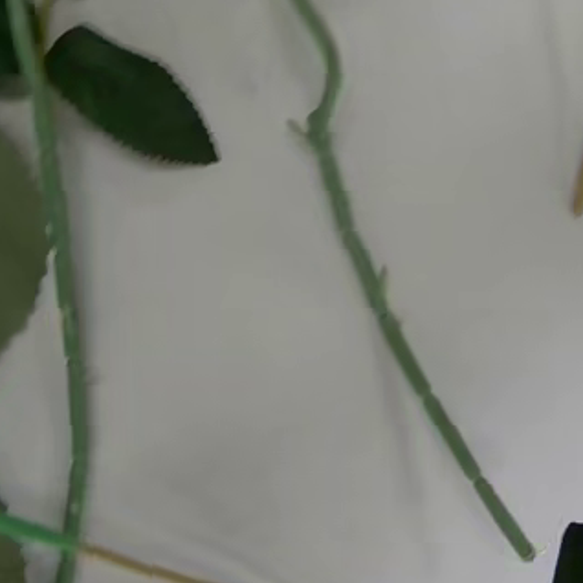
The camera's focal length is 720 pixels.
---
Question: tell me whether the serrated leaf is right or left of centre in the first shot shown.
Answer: left

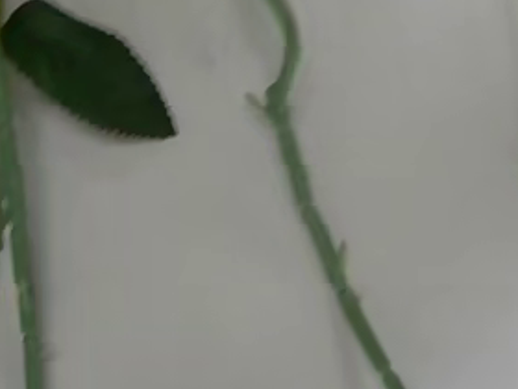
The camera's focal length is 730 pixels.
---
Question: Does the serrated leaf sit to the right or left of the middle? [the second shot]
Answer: left

